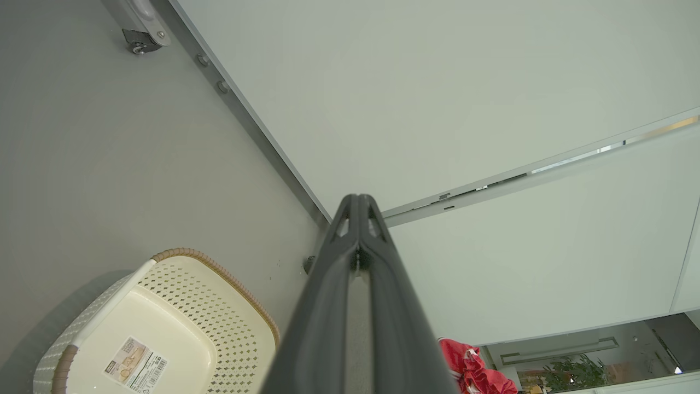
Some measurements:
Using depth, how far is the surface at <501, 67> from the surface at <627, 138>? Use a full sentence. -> The vector from the surface at <501, 67> to the surface at <627, 138> has a length of 45.7 cm.
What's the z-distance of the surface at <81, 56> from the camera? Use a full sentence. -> The surface at <81, 56> appears at a camera distance of 50.7 cm.
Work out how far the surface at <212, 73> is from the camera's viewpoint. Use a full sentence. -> The distance between the camera and the surface at <212, 73> comes out to 75.9 cm.
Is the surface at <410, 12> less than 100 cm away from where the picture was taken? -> Yep
